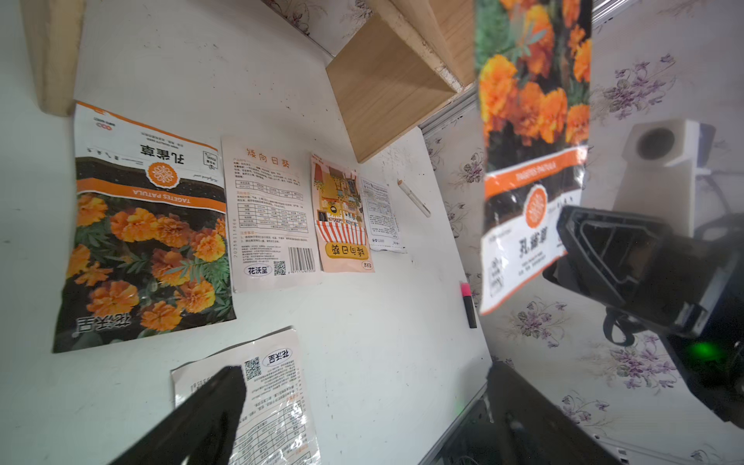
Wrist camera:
The marigold packet at (x=148, y=268) sits 209 mm from the gripper's fingertips.
